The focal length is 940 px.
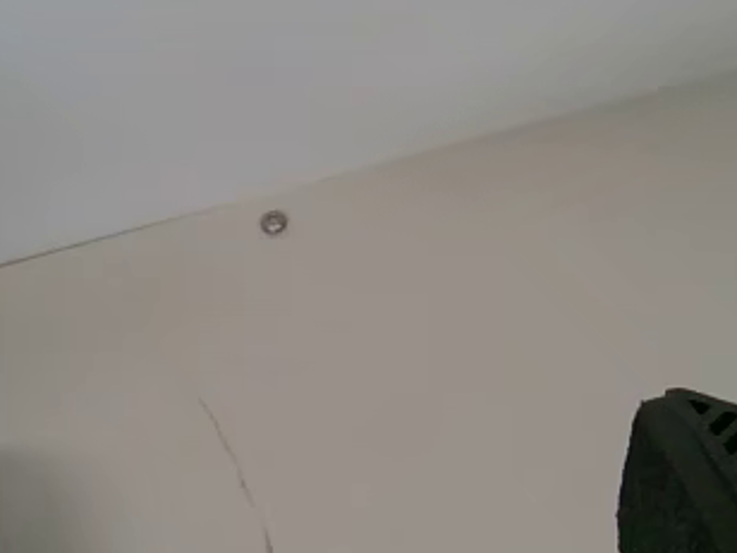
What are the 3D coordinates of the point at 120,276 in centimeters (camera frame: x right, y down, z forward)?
(-13.0, 0.1, 48.8)

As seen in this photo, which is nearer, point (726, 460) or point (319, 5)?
point (726, 460)

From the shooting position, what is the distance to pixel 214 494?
43.3cm

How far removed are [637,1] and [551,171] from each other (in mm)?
95

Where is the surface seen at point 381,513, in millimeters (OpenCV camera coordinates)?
(6, 110, 425)

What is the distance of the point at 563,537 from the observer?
417 mm

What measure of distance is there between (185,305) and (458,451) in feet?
0.517

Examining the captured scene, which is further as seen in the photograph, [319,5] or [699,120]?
[699,120]

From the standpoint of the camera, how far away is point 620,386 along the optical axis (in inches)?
17.70

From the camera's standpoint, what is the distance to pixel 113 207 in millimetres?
482

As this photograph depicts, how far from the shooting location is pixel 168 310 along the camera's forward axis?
1.568ft

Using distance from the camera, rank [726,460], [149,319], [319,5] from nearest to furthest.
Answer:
1. [726,460]
2. [319,5]
3. [149,319]

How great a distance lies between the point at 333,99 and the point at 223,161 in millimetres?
64

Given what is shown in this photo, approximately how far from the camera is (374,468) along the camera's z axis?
0.435 m

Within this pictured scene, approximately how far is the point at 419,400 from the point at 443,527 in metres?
0.062

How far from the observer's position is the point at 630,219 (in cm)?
49.2

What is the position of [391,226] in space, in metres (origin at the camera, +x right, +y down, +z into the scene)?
(0.012, -0.026, 0.495)

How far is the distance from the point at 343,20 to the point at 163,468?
22.2cm

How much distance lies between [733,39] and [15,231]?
390 millimetres

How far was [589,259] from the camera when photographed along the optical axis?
1.582 feet

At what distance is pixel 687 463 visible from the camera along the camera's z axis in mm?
100

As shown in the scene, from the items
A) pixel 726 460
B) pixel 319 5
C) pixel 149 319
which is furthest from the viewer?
pixel 149 319
